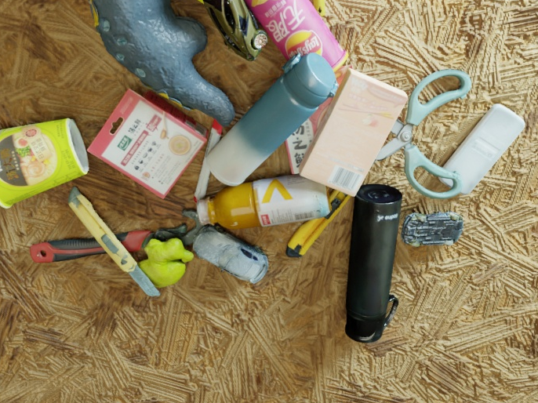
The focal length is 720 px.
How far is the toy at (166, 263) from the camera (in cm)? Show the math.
Edges: (149, 241), (181, 277)
Actual span parallel to the image plane ~ 7.4 cm
Span in the image = sqrt((181 - 149)**2 + (277 - 241)**2) = 48 px
Distance = focal length * actual span / span in the image = 720 * 7.4 / 48 = 111.0 cm
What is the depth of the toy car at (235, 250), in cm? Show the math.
Edges: (195, 237), (267, 272)
Actual span parallel to the image plane ~ 11.9 cm
Span in the image = sqrt((267 - 195)**2 + (272 - 237)**2) = 80 px
Distance = focal length * actual span / span in the image = 720 * 11.9 / 80 = 107.1 cm
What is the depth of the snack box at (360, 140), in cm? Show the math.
Edges: (380, 80), (322, 184)
Actual span parallel to the image plane ~ 15.8 cm
Span in the image = sqrt((380 - 322)**2 + (184 - 80)**2) = 119 px
Distance = focal length * actual span / span in the image = 720 * 15.8 / 119 = 95.6 cm
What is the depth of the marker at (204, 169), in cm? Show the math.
Edges: (218, 123), (197, 201)
Actual span parallel to the image plane ~ 11.5 cm
Span in the image = sqrt((218 - 197)**2 + (201 - 123)**2) = 81 px
Distance = focal length * actual span / span in the image = 720 * 11.5 / 81 = 102.2 cm
